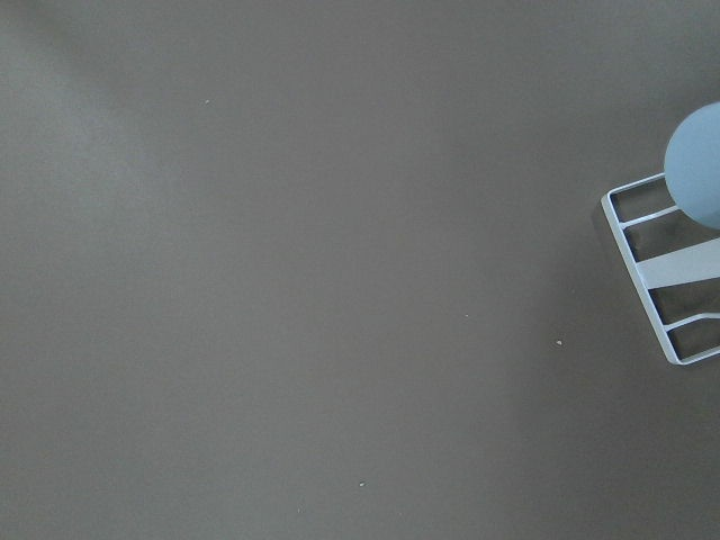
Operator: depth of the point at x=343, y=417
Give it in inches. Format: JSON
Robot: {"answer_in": 15.5}
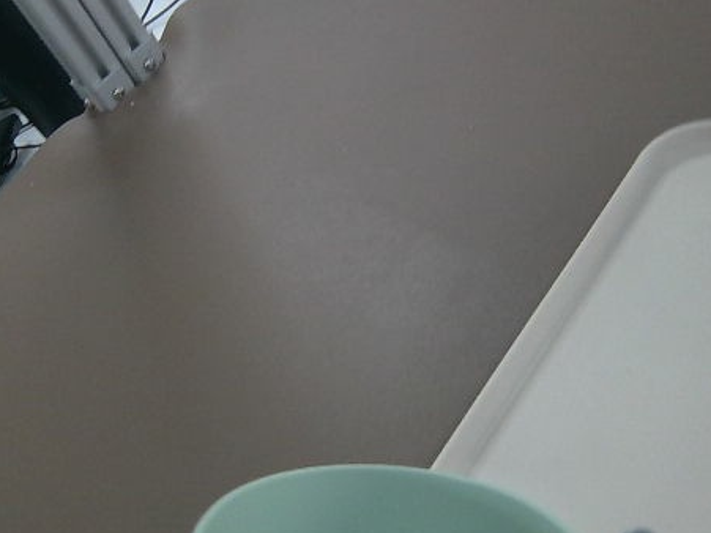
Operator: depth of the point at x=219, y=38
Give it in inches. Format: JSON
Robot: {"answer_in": 21.1}
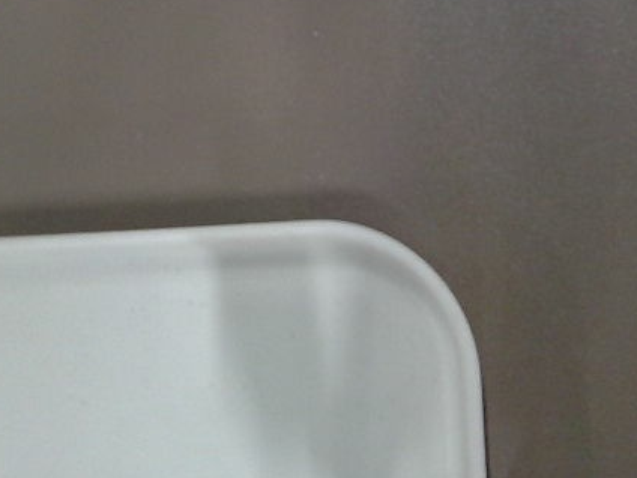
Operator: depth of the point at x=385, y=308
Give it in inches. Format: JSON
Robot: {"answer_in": 6.4}
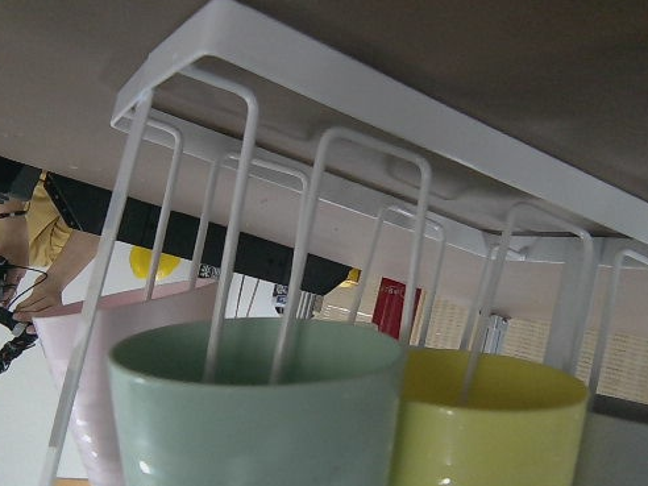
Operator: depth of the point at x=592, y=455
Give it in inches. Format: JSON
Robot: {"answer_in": 8.0}
